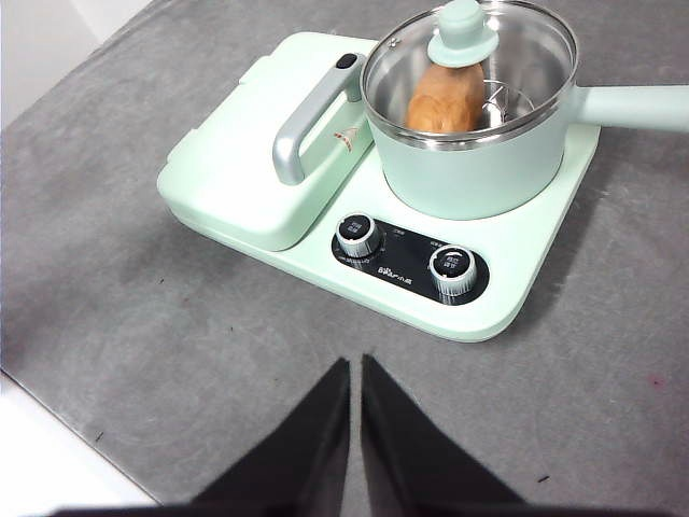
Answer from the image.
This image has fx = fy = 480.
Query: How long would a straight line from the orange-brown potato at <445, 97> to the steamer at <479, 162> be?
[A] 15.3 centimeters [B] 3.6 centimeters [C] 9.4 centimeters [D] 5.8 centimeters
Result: D
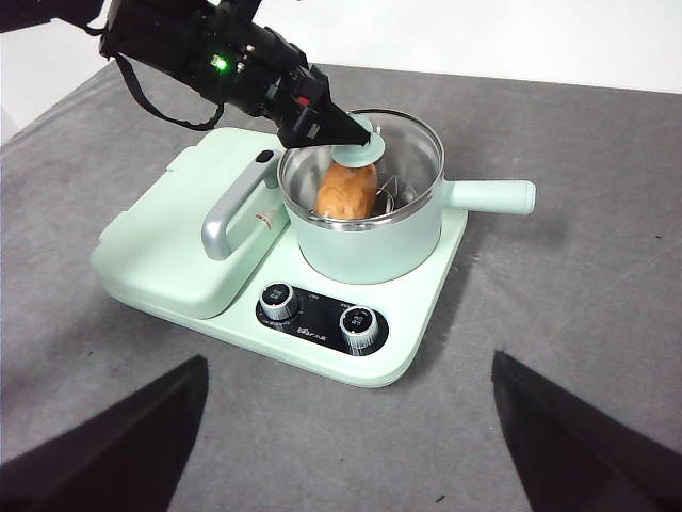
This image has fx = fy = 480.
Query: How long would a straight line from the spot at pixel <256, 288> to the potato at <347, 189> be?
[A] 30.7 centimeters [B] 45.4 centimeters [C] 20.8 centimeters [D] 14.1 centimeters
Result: D
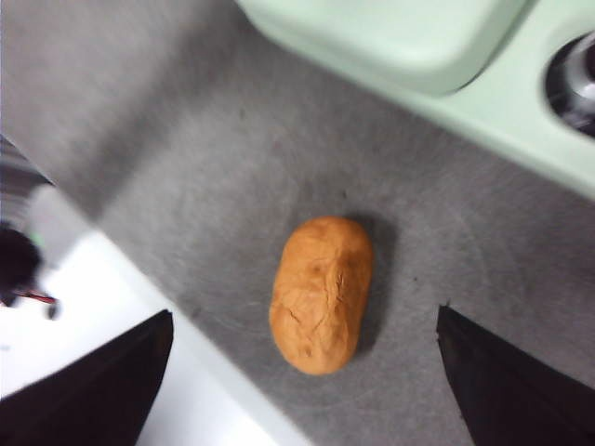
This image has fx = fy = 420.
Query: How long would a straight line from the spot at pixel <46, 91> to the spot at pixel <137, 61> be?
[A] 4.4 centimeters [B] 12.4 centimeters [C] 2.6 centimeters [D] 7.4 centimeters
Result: B
